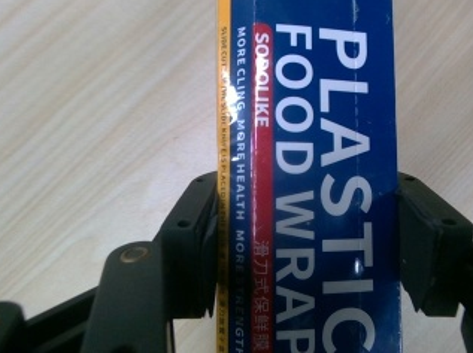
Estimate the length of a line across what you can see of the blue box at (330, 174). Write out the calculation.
Real span ≈ 4.6 cm
Endpoints: (220, 174), (396, 174)
Apparent span = 396 - 220 = 176 px
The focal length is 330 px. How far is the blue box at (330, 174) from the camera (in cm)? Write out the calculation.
Distance = focal length * real span / apparent span = 330 * 4.6 / 176 = 8.6 cm
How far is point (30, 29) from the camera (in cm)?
16.6
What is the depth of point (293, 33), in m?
0.083
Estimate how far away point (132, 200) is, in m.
0.163
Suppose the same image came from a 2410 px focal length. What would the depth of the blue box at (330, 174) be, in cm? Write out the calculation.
Distance = focal length * real span / apparent span = 2410 * 4.6 / 176 = 63.0 cm
